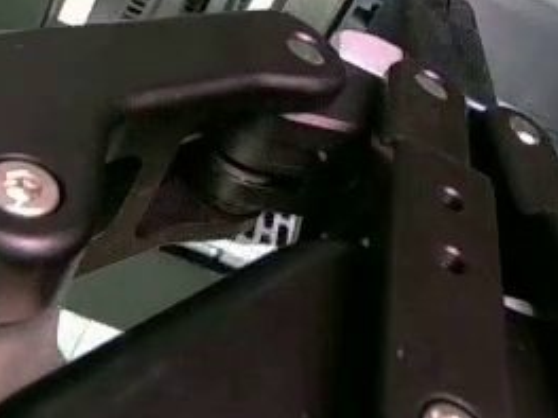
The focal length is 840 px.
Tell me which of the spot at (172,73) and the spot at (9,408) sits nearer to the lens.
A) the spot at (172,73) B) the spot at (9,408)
B

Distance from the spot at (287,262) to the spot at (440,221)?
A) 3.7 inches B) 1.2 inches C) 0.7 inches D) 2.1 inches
C

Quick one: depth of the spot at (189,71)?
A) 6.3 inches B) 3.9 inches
B

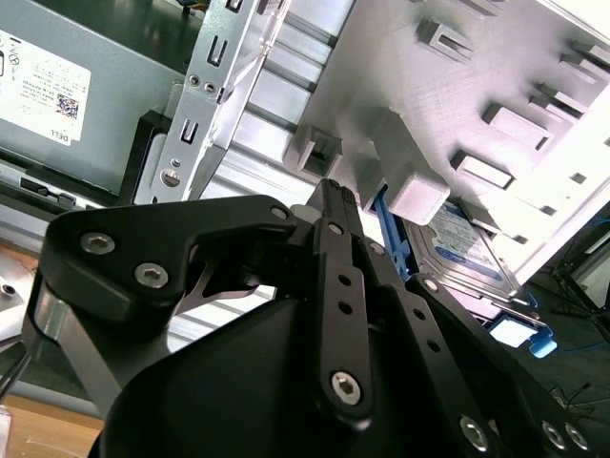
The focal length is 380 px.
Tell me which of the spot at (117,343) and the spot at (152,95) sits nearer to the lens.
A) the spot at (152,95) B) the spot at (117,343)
B

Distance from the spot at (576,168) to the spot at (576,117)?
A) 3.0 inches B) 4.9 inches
A

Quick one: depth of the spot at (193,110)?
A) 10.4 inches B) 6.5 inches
B

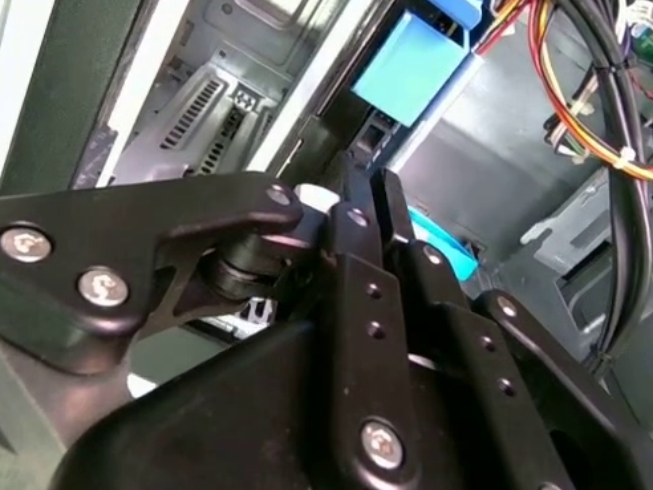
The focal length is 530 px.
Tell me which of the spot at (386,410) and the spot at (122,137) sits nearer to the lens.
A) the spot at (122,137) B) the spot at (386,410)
B

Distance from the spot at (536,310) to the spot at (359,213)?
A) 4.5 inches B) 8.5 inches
B

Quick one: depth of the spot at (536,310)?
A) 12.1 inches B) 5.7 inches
A

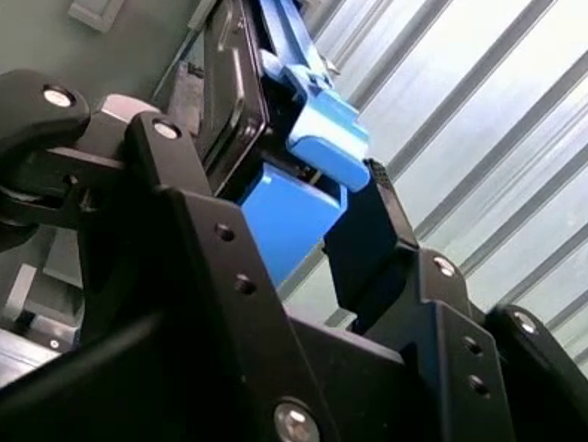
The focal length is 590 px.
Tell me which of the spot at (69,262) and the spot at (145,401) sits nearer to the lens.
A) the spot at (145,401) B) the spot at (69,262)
A

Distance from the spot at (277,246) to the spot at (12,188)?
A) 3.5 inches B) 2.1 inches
B

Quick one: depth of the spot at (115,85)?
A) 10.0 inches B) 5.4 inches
A

